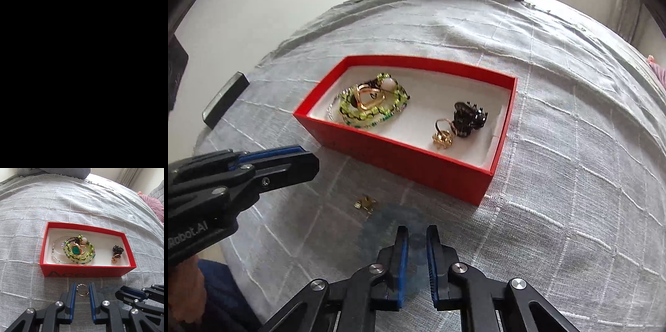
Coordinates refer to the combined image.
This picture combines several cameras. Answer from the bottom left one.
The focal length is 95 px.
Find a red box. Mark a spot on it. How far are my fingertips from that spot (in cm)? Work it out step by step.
Where the fingertips would meet: pixel (82, 286), depth ~ 13.1 cm
Red box: pixel (86, 270), depth ~ 16.0 cm
Ahead = object depth - fingertip depth = 16.0 - 13.1 = 2.9 cm
Right of the fingertips ~ 0.7 cm
Down from the fingertips ~ -2.0 cm
Straight-line distance = sqrt(ahead**2 + right**2 + down**2) = sqrt(2.9**2 + 0.7**2 + (-2.0)**2) = 3.6 cm
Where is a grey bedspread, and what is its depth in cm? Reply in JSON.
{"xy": [8, 241], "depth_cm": 18.1}
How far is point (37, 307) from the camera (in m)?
0.14
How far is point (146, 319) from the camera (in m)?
0.05
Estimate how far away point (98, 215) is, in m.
0.31
